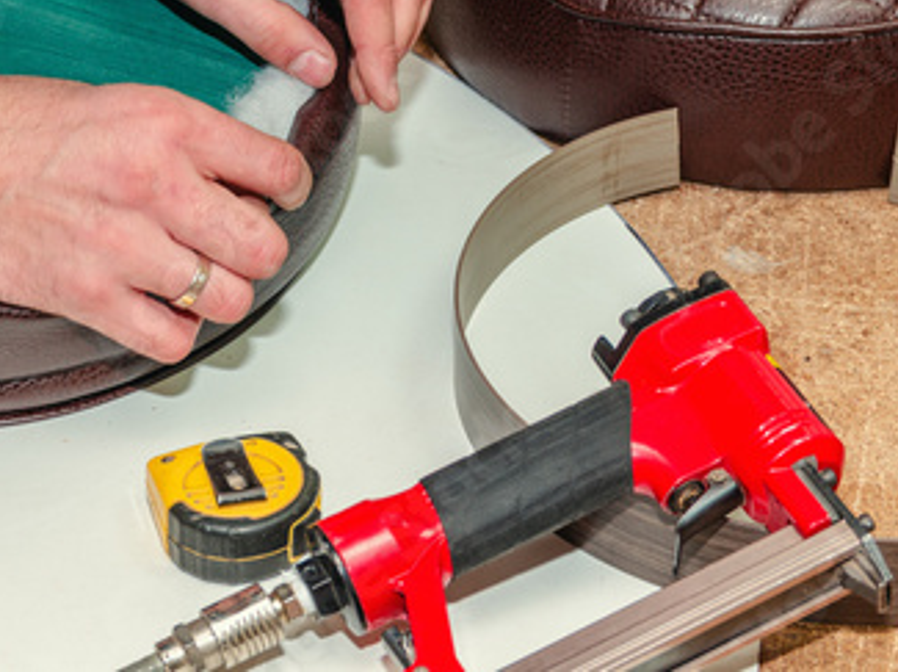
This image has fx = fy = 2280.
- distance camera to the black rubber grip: 89.6 cm
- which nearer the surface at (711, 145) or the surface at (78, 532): The surface at (78, 532)
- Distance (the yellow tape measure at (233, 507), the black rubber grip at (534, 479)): 13.3 cm
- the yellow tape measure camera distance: 95.0 cm
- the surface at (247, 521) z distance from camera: 94.4 cm
